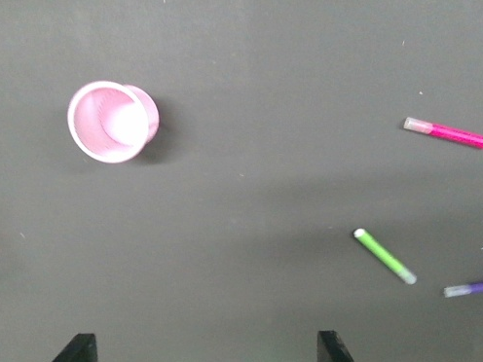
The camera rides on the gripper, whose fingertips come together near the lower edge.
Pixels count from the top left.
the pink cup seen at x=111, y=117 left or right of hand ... Left
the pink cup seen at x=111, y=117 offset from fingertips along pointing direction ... 36.5 centimeters
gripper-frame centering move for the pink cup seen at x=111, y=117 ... Left 15.6 centimeters, up 16.4 centimeters
